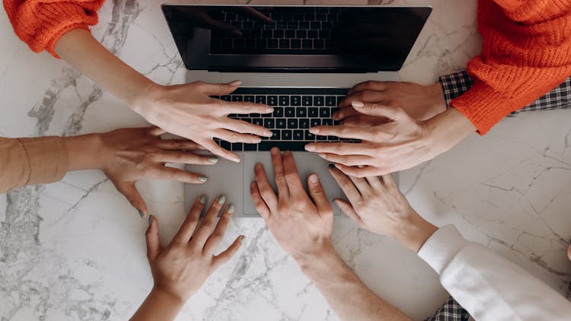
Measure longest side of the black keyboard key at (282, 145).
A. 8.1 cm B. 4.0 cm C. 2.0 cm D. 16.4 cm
A
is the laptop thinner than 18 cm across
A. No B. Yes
A
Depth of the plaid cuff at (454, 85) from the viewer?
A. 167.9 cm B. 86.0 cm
B
